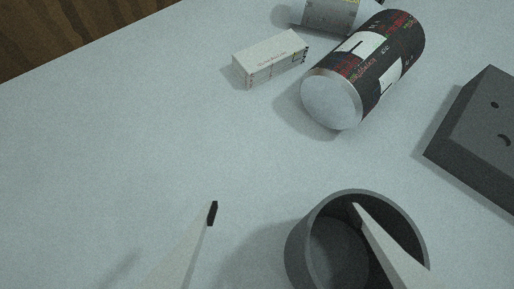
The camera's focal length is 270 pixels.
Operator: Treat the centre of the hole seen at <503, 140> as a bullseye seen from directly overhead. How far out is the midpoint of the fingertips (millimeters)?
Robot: ~220 millimeters
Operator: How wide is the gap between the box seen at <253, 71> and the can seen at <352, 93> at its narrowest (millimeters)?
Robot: ~27 millimeters
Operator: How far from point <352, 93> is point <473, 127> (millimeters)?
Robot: ~120 millimeters
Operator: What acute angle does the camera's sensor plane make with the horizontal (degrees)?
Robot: ~27°
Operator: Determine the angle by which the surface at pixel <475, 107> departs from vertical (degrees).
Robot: ~90°
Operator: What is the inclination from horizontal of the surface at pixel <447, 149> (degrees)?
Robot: ~90°
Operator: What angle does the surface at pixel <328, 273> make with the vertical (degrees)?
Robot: ~90°
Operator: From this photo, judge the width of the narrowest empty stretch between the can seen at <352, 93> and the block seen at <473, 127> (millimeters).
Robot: ~59 millimeters
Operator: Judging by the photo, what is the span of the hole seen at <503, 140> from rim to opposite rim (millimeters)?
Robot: ~12 millimeters
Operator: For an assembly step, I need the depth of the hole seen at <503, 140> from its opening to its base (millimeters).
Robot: ~4 millimeters
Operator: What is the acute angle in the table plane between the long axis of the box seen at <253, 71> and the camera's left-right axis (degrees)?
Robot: ~35°
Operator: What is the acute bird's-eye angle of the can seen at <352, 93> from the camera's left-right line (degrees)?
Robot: ~47°
